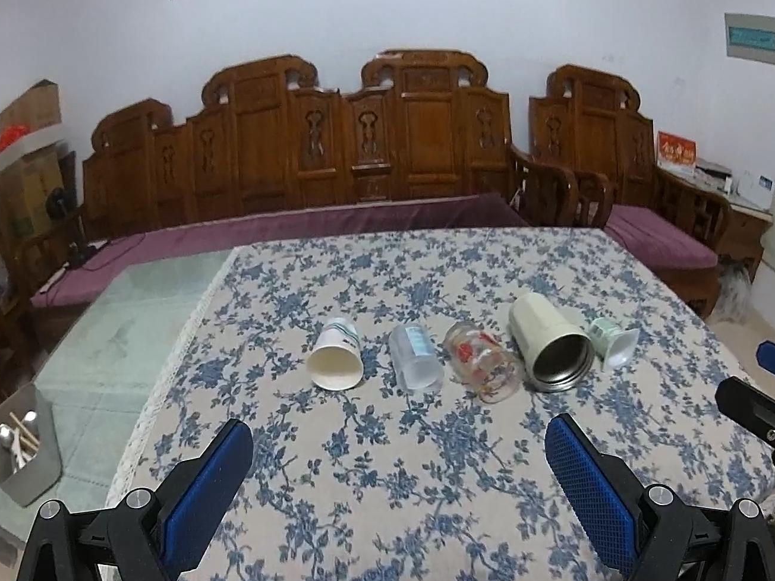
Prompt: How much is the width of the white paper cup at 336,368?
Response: 6.4 centimeters

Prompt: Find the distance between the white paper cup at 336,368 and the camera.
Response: 44.7 centimeters

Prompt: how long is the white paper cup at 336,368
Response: 9.6 centimeters

